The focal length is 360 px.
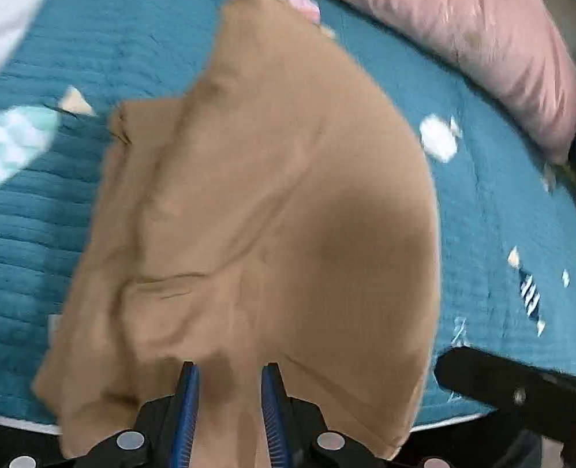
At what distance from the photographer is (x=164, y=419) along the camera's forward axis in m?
0.078

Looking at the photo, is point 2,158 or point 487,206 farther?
point 487,206

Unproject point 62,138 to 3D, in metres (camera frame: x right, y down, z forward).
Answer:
(-0.181, -0.087, 0.241)

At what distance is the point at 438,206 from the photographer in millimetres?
458

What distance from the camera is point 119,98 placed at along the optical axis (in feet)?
0.912

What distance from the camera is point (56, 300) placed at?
205 millimetres

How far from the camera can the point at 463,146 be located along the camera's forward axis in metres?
0.530

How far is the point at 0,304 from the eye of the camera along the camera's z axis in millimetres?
183

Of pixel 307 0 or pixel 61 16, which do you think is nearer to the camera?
pixel 61 16

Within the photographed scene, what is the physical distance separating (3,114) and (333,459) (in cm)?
33.7

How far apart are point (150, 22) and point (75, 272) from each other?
282 millimetres

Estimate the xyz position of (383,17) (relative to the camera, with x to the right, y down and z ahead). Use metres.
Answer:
(0.169, -0.361, 0.491)

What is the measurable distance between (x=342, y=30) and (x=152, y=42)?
0.285 metres

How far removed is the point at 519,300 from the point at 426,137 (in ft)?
1.087

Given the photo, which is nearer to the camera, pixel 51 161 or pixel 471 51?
pixel 51 161

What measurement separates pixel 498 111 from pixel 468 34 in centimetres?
27.8

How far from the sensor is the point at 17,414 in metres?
0.168

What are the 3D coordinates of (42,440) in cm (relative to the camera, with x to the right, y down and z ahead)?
(-17.1, 14.2, 17.2)

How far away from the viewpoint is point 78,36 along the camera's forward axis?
27.5cm

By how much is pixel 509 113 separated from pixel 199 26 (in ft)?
2.283

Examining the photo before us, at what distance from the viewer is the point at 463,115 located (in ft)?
1.846
